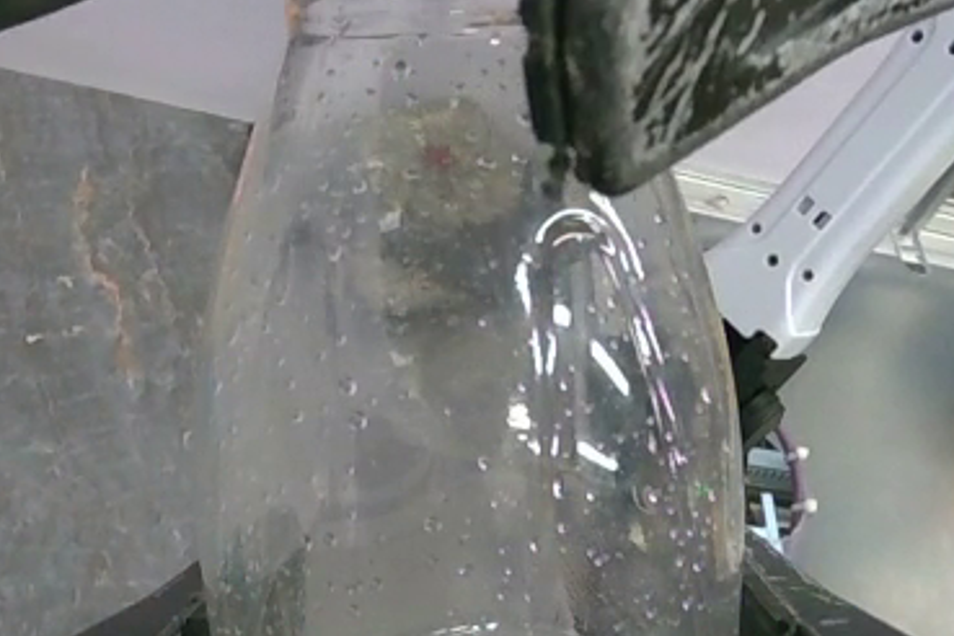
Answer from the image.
How far is it from the fingertips to the bottle seen at (466,502)? Measure in m.
0.068
